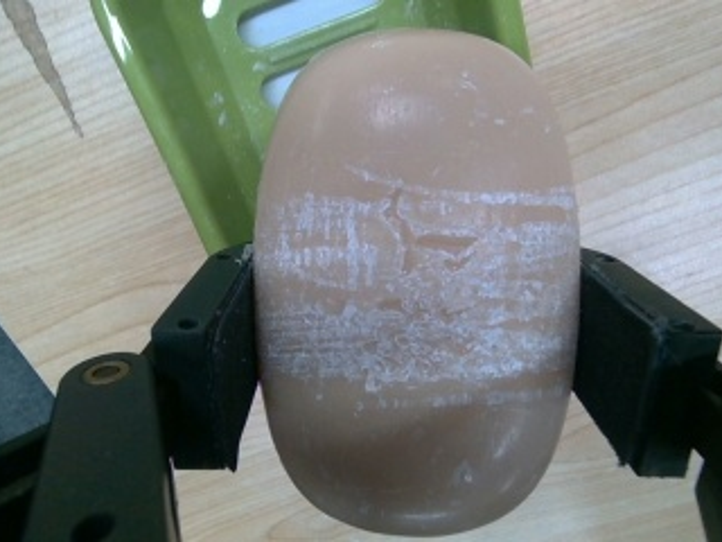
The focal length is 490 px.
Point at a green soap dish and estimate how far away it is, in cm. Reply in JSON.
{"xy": [210, 55], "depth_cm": 13.8}
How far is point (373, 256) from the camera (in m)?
0.070
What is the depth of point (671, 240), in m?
0.164
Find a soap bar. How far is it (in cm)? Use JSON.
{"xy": [416, 242], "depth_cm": 6.9}
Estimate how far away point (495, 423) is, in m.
0.075
